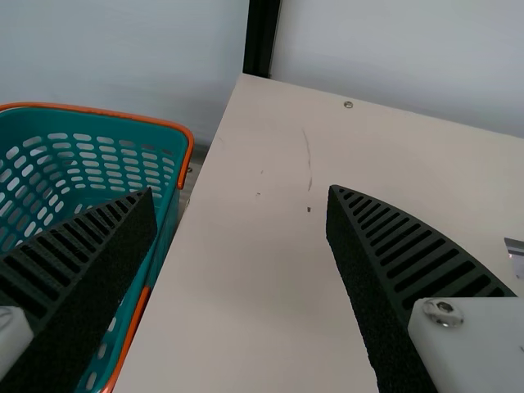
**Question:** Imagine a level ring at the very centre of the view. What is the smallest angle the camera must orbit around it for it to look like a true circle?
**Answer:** 36°.

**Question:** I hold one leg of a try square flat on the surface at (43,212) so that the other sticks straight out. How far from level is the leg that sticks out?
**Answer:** 9°.

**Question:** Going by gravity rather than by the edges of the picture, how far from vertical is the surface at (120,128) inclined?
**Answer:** 10°.

